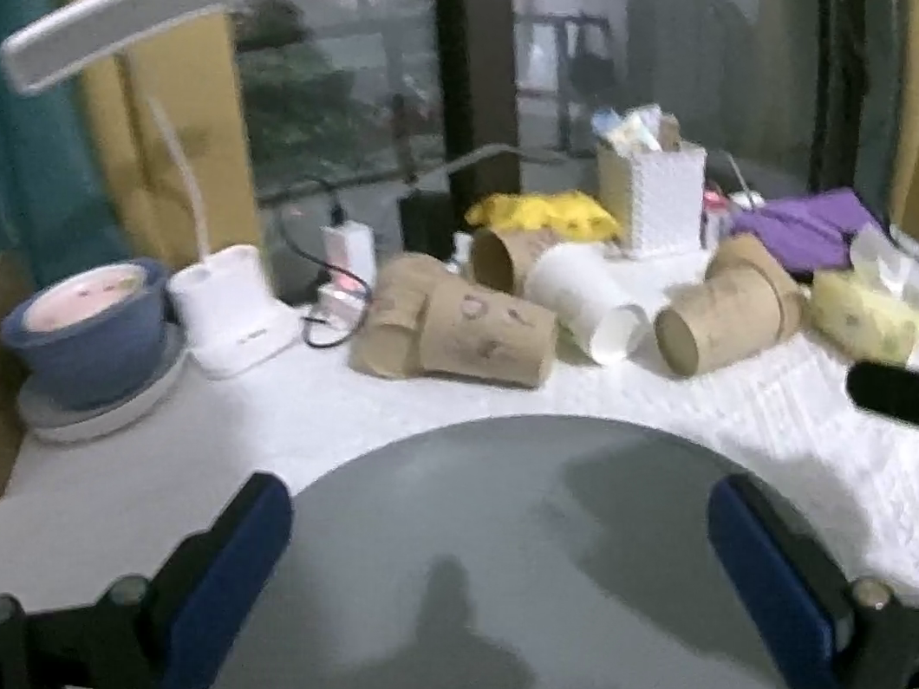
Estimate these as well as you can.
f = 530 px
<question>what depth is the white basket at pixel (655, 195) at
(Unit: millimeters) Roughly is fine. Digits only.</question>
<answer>533</answer>
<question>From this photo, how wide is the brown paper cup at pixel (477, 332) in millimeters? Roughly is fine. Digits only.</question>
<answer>62</answer>
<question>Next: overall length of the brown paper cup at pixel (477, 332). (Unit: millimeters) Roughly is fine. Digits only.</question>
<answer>91</answer>
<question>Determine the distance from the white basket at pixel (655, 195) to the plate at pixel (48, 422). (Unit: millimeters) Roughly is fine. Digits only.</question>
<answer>613</answer>
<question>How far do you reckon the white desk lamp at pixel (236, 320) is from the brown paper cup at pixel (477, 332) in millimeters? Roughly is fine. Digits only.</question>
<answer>234</answer>
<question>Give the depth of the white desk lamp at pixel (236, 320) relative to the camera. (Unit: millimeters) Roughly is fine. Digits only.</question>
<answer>436</answer>
